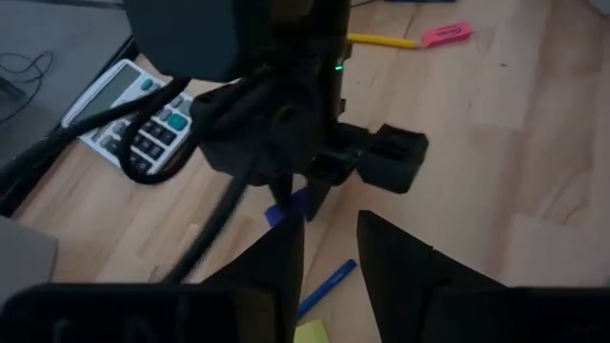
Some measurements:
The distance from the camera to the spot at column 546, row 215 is 239 mm.
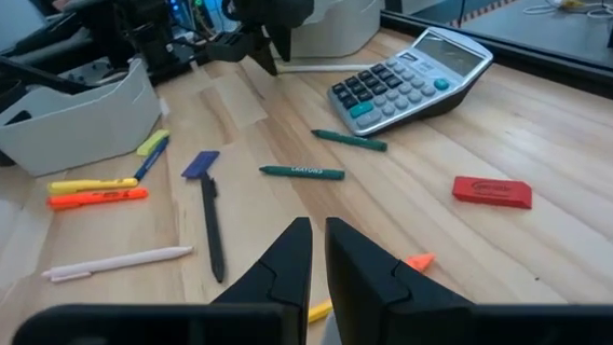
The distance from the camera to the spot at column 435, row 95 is 341 mm.
